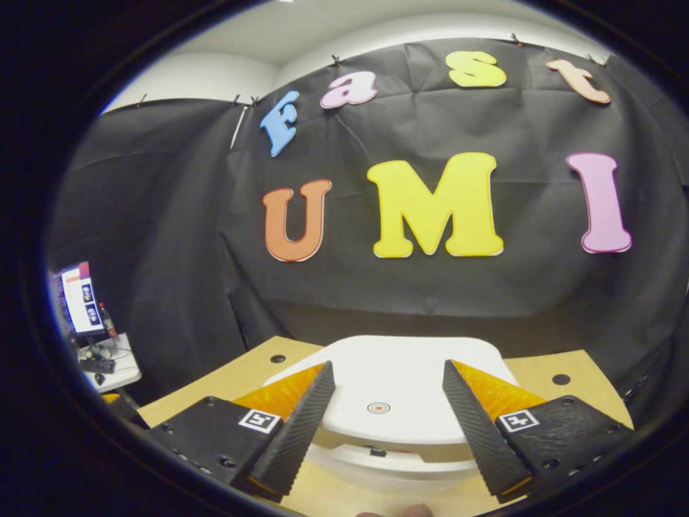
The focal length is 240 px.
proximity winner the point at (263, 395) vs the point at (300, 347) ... the point at (263, 395)
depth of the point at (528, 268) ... 17 inches
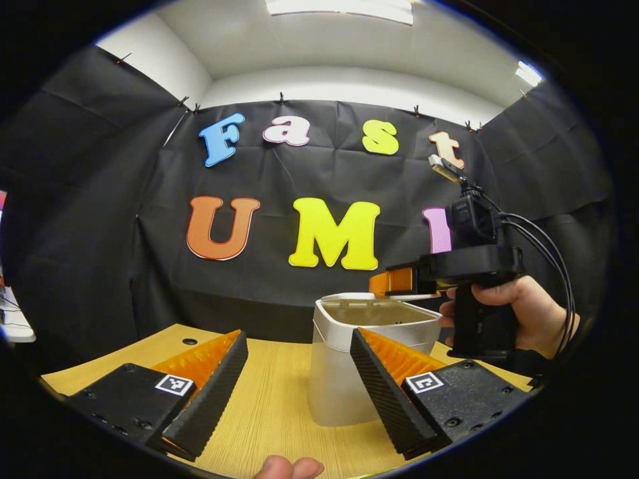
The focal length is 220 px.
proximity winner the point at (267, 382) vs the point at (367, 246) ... the point at (267, 382)
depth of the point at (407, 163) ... 35 inches
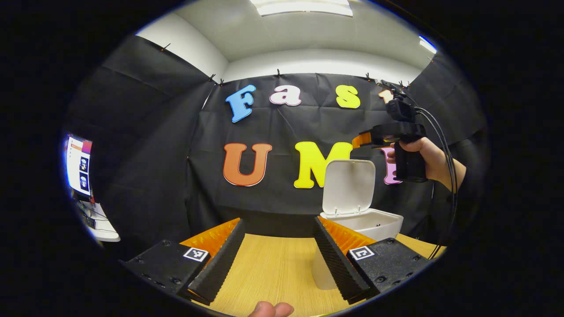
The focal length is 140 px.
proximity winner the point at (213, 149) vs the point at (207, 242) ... the point at (207, 242)
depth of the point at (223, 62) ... 54 inches
